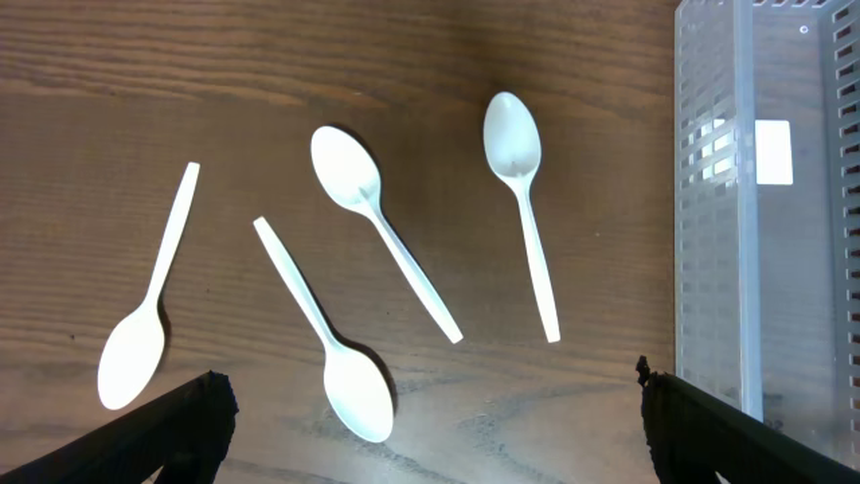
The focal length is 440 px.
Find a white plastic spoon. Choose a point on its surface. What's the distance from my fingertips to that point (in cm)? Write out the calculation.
Where the fingertips would meet: pixel (429, 397), depth ≈ 9.5 cm
White plastic spoon: pixel (512, 140), depth ≈ 29.4 cm
Forward = object depth - fingertip depth = 29.4 - 9.5 = 19.9 cm
Right of the fingertips ≈ 5.4 cm
Down from the fingertips ≈ -10.3 cm
Distance = √(forward² + right² + down²) = √(19.9² + 5.4² + (-10.3)²) = 23.0 cm
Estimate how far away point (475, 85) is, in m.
0.31
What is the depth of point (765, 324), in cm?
28.8
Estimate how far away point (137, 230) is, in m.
0.30
